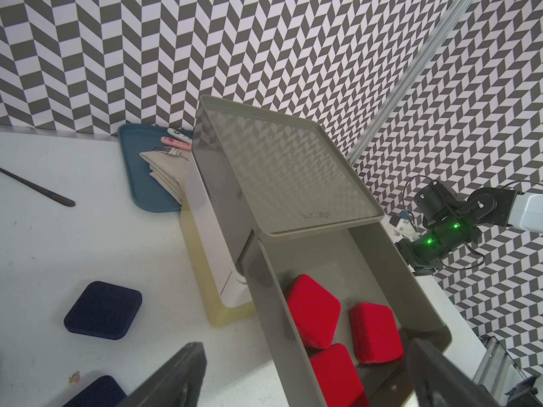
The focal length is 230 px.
Depth-wise, which is further back, the spot at pixel <444, 336> or the spot at pixel <204, 307>?
spot at pixel <204, 307>
Please tell me the depth of the spot at pixel <126, 257> as seen from the camera. In meters, please.
0.35
Measure the straight-line distance from the spot at pixel <126, 257> to the spot at pixel <122, 161>. In meters, please.
0.19
How far off is the spot at pixel <444, 336> from the spot at pixel <533, 23> (meters)?
0.74
Camera distance of the spot at pixel <486, 319> (meters)?
0.60
